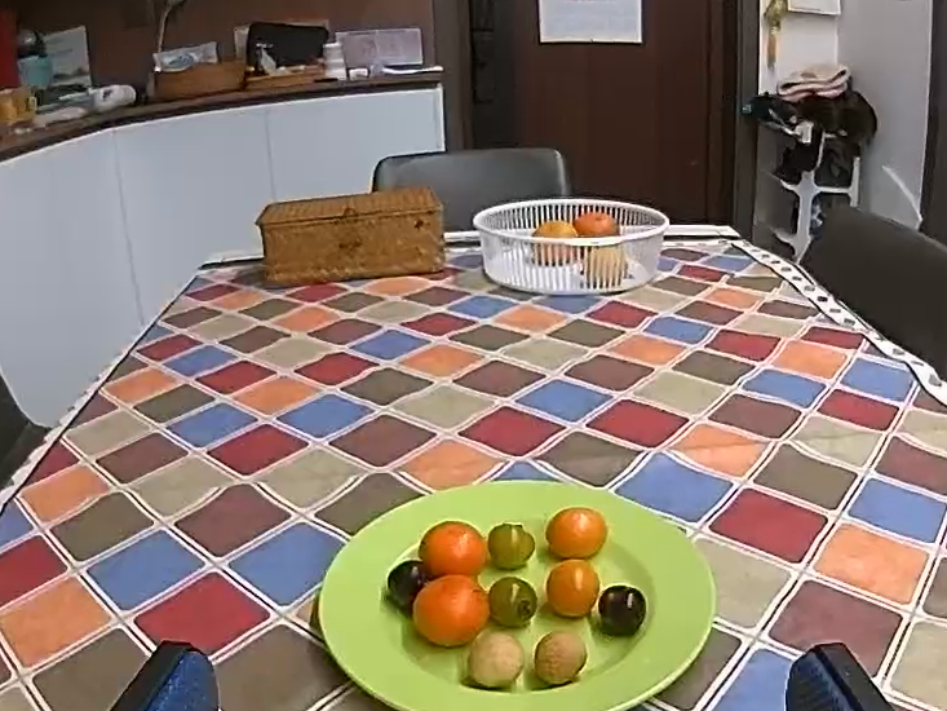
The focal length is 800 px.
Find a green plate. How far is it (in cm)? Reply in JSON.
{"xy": [640, 681], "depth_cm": 37.0}
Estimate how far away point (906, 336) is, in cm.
79.9
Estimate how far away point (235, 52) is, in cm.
202.5
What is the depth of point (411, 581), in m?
0.432
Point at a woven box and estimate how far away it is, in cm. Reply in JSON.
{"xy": [349, 237], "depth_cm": 103.8}
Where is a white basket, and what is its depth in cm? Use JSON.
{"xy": [570, 244], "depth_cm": 91.2}
